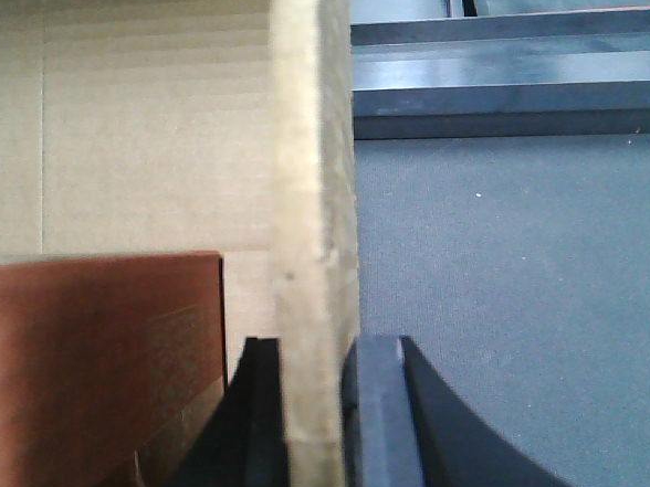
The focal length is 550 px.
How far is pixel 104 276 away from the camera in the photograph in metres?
0.142

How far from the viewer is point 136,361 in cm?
15.9

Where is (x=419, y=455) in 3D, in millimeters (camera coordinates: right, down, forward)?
(13, 30, 78)

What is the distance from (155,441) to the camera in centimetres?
19.4

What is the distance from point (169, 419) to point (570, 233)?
52.2 centimetres

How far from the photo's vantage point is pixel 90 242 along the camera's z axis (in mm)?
280

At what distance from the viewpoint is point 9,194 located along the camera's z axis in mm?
288

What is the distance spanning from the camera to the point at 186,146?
10.94 inches

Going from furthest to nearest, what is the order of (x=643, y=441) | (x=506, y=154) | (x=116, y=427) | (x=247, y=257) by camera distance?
(x=506, y=154), (x=643, y=441), (x=247, y=257), (x=116, y=427)

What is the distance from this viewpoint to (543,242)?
59.3cm

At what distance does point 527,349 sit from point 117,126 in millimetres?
415

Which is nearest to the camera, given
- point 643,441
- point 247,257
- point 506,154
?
point 247,257

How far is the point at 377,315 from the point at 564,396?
179 millimetres

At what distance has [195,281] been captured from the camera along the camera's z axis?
8.59 inches

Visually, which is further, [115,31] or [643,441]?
[643,441]

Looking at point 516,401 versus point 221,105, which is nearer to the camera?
point 221,105

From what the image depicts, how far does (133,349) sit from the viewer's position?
157mm

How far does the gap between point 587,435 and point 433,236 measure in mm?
238

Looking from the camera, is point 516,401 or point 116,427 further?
point 516,401

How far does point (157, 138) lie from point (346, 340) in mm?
219

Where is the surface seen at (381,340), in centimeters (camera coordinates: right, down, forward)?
(1.0, 1.8, 10.0)

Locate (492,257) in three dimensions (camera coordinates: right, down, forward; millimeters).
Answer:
(179, 15, 587)

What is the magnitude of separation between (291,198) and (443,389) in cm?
4.2
